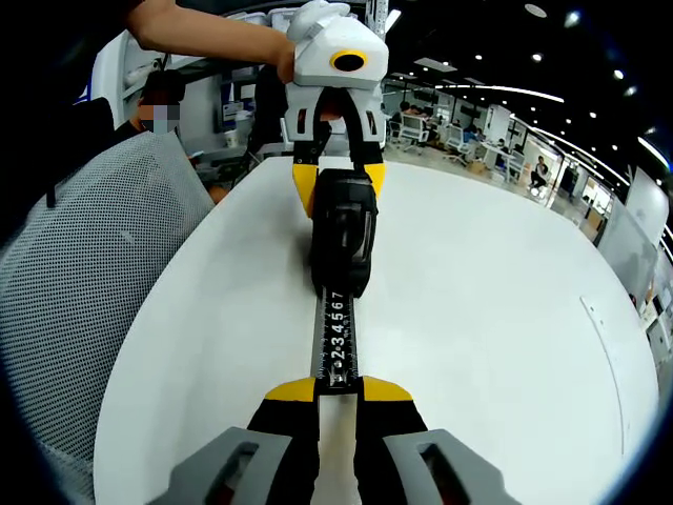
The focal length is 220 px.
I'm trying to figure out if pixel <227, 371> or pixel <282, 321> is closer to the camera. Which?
Pixel <227, 371>.

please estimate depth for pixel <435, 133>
157.9 in.

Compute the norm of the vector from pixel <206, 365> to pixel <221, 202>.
10.3 in.

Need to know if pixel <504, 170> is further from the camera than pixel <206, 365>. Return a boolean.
True

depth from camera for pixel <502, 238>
10.9 in.

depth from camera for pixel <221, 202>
11.8 in.

